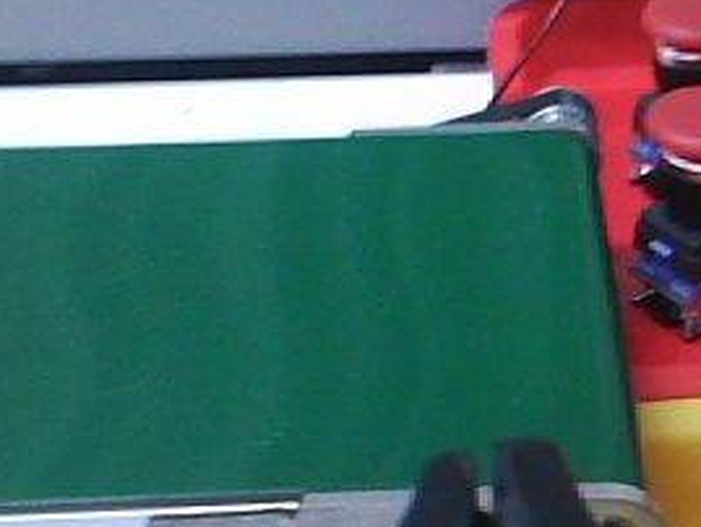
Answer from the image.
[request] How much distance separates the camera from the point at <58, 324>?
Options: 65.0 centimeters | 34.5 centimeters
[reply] 34.5 centimeters
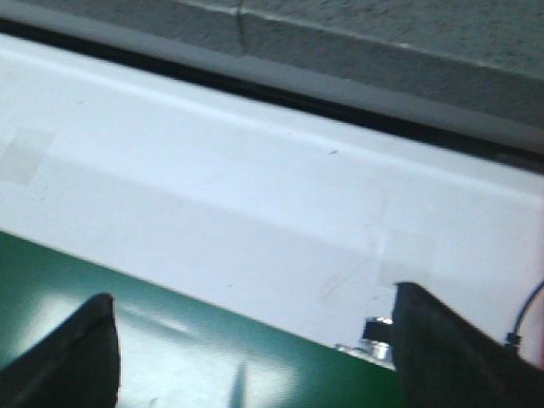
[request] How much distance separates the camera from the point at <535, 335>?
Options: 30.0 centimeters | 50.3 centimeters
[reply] 30.0 centimeters
